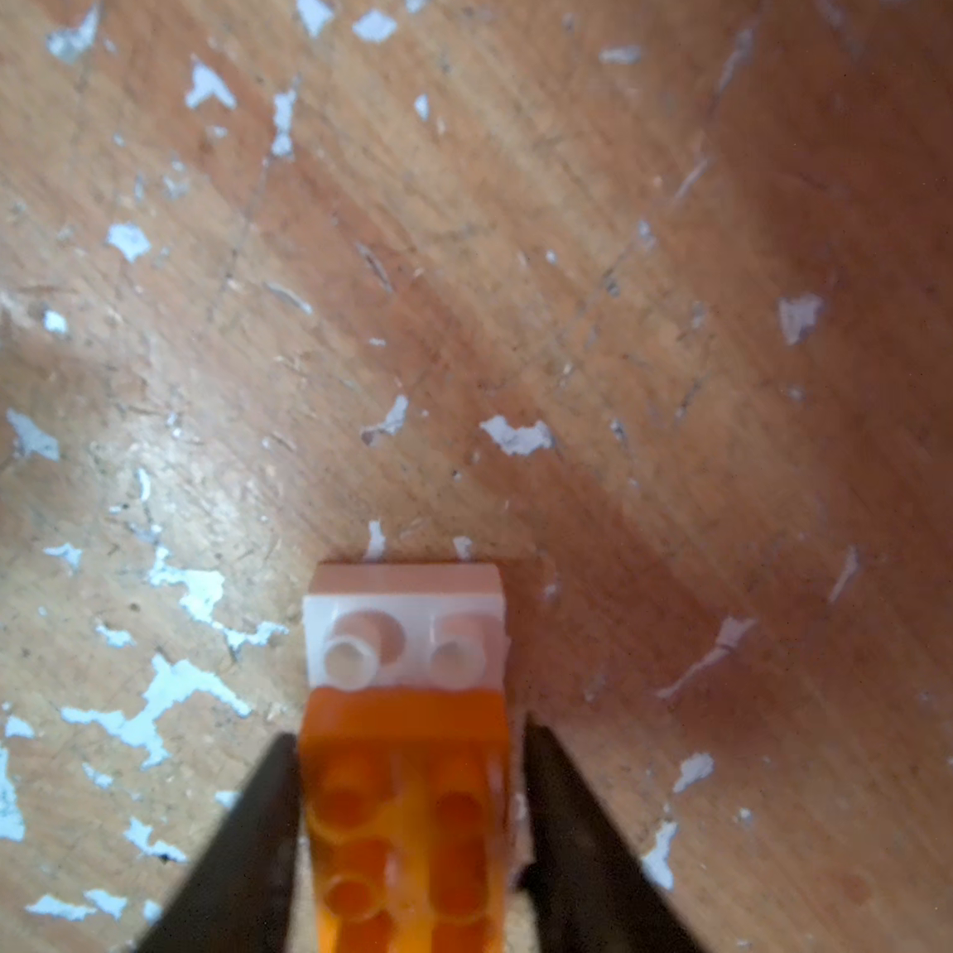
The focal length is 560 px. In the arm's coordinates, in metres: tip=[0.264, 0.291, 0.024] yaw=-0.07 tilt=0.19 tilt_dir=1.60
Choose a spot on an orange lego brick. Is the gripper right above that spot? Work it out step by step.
Orange lego brick: pixel (409, 827)
Going straight down, the gripper lands at: (416, 760)
Error right in the image ≈ 0.000 m
Error up in the image ≈ 0.000 m
Image right, in the arm's axes = (cos(yaw), sin(yaw)) = (cos(-0.07), sin(-0.07)) = (0.998, -0.070)
Image up, in the arm's axes = (-sin(yaw), cos(yaw)) = (0.070, 0.998)
Move = error right × image right + error up × image up = 0.000 × (0.998, -0.070) + 0.000 × (0.070, 0.998) = (0.000, 0.000) m
Target = tip + move = (0.264, 0.291) + (0.000, 0.000) = (0.264, 0.291) m
Length of the move = √(0.000² + 0.000²) = 0.000 m
Lined up (within 0.02 m)? 0.000 < 0.02, so yes
